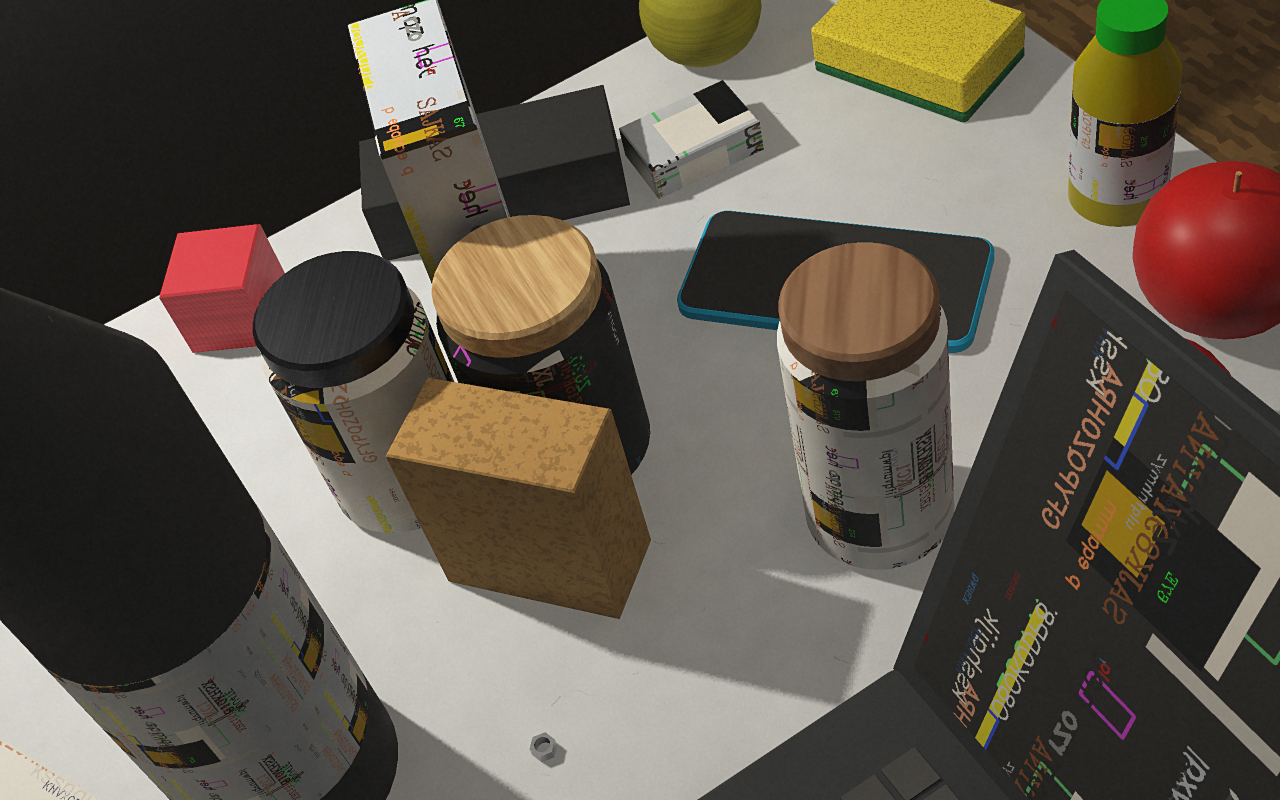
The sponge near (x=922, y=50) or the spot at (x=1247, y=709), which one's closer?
The spot at (x=1247, y=709).
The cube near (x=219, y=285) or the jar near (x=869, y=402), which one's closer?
The jar.
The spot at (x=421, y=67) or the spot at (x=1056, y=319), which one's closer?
The spot at (x=1056, y=319).
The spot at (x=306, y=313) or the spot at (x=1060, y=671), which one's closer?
The spot at (x=1060, y=671).
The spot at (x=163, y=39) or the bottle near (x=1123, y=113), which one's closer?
The bottle near (x=1123, y=113).
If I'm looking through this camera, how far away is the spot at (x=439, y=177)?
655mm.
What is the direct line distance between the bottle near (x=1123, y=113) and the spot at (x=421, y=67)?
314mm.
